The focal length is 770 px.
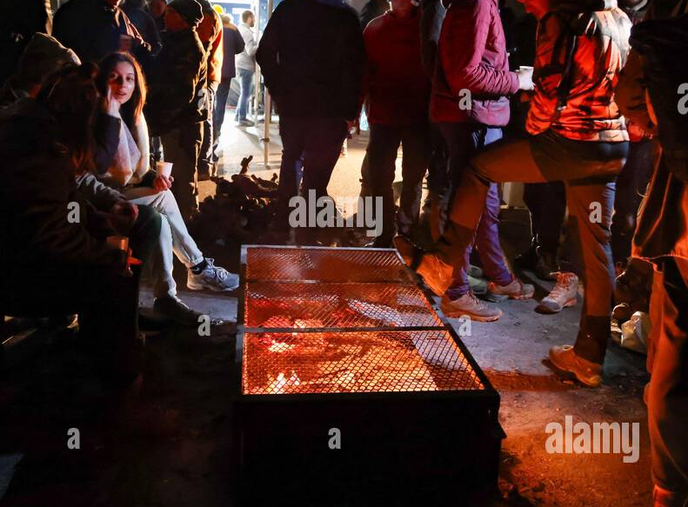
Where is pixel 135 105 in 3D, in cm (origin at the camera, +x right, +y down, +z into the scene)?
(-140, -99, 515)

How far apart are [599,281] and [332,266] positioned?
1452 millimetres

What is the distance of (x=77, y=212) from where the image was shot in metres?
3.69

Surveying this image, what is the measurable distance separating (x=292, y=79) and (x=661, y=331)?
422 cm

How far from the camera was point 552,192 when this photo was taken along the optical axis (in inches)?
242

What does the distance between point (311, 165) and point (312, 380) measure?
3621 mm

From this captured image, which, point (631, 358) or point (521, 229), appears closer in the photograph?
point (631, 358)

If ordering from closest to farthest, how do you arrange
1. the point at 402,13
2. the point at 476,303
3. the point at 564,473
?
the point at 564,473, the point at 476,303, the point at 402,13

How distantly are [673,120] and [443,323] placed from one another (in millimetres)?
1536

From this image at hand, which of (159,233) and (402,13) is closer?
(159,233)

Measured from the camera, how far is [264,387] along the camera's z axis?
9.57 feet

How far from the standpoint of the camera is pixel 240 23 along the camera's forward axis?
17014 millimetres

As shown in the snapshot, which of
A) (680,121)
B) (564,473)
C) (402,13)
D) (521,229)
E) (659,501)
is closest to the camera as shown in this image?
(680,121)

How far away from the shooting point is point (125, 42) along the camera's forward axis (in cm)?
640

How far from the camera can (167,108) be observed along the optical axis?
7086 mm

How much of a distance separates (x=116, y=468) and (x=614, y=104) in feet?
9.78

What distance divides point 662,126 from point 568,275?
337 cm

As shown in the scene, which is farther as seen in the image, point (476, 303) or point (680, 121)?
point (476, 303)

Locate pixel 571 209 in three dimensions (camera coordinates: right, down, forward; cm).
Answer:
(122, -24, 418)

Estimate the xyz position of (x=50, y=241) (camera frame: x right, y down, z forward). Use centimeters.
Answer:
(-132, -5, 346)

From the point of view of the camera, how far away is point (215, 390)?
13.0 feet

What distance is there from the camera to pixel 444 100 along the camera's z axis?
5.29m

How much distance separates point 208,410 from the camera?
3.73 m
